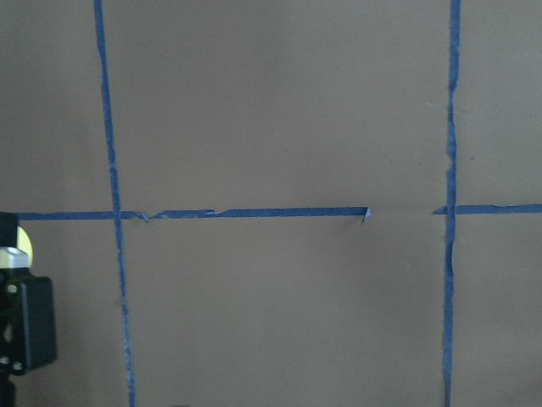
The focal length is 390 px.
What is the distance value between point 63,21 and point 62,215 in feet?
0.769

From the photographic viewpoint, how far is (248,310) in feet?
1.577

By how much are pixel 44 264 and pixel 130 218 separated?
0.134 metres

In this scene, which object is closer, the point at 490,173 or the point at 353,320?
the point at 490,173

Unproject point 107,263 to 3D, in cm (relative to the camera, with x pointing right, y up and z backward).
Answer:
(-20.8, -7.7, -49.4)

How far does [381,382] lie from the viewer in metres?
0.472

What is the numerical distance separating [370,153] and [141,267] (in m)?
0.310

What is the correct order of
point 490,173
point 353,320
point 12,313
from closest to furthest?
point 12,313
point 490,173
point 353,320

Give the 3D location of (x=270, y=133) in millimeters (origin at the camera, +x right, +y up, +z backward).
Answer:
(-2, 80, -454)

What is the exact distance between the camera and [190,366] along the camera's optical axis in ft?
1.634

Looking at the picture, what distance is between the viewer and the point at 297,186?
457 mm

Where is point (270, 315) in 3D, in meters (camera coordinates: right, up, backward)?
(-0.002, -0.138, -0.478)

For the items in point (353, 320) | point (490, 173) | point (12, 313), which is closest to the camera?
point (12, 313)

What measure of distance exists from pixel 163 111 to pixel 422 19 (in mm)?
307

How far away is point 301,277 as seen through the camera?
0.469 metres

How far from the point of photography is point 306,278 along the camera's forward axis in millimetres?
468

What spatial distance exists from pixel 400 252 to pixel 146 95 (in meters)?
0.350

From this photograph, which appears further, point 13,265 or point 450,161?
point 450,161

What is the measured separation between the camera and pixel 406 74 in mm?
429

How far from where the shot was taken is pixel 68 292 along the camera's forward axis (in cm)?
50.4

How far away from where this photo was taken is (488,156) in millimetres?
430

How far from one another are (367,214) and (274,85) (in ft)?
0.597

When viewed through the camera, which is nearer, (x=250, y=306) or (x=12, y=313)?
(x=12, y=313)
